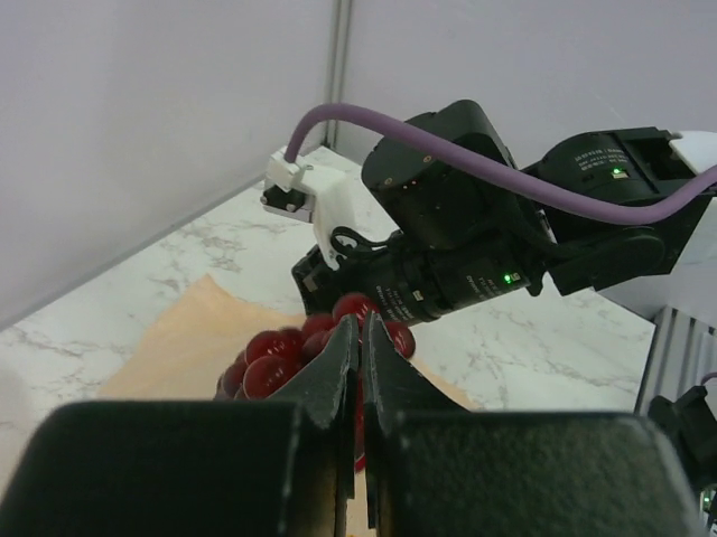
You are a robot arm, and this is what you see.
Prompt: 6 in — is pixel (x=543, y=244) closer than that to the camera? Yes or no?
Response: No

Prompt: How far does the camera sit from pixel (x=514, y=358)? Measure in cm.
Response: 62.7 cm, roughly.

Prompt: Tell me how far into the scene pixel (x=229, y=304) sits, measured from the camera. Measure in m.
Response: 0.616 m or so.

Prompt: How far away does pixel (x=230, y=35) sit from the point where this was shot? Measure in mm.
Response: I'd estimate 623 mm.

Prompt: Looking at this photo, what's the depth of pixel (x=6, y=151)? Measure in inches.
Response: Pixel (x=6, y=151) sits about 18.3 in away.

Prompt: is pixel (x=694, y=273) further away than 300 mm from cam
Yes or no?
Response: Yes

